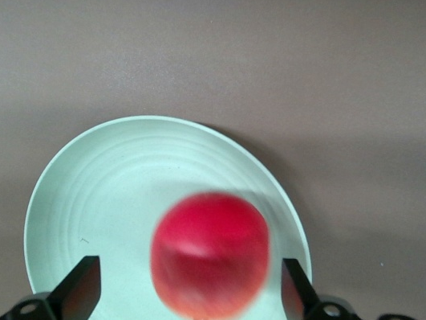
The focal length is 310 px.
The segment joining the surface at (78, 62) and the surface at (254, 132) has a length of 15.4 cm.
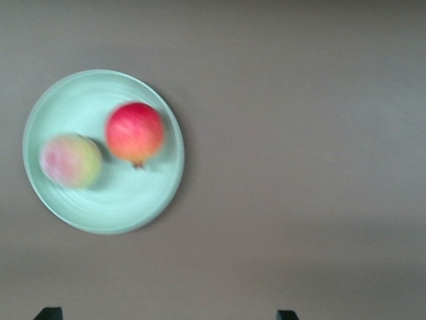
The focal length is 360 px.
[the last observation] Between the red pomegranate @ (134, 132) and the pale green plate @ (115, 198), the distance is 12.3 cm.
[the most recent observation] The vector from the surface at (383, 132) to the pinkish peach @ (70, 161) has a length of 43.0 cm.
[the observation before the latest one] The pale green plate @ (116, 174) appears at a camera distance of 24.7 cm.
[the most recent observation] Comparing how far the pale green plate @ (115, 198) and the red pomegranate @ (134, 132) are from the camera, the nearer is the red pomegranate.
